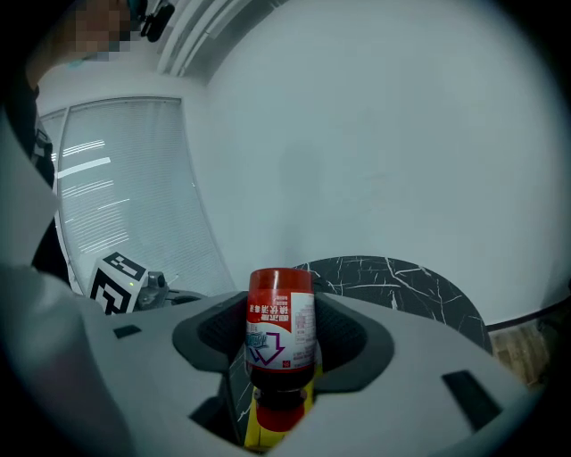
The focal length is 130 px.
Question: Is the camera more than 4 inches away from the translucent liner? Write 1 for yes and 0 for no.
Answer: I can't answer that: there isn't a translucent liner in the photo.

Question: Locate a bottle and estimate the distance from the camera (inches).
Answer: x=282, y=335, 2.5 inches

